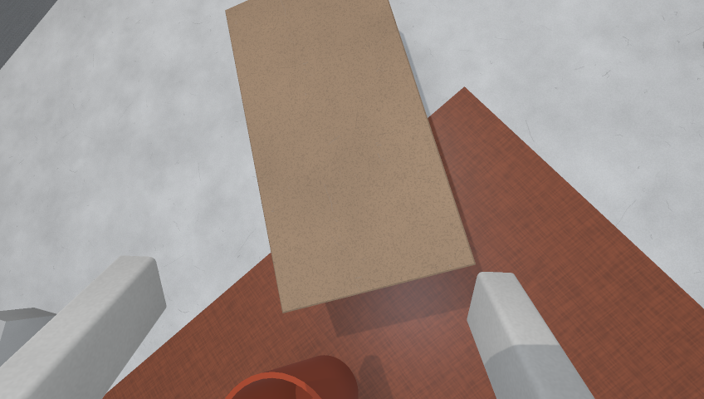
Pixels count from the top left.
Which is farther from the spot the photo was taken from, the box at (341, 150) or the block at (20, 328)? Answer in a sentence. The more distant is the block.
What's the distance from my viewpoint to pixel (609, 43)? Tell me briefly. 10.1 inches.
please estimate depth for pixel (428, 63)
Tell me briefly. Depth: 11.3 inches.
Please tell me the depth of pixel (577, 75) as seen from the camera. Answer in a sentence. The camera is 10.2 inches from pixel (577, 75).
Which has the lower depth value, pixel (61, 110) or pixel (349, 283)? Tell me briefly. Pixel (349, 283), by the look of it.
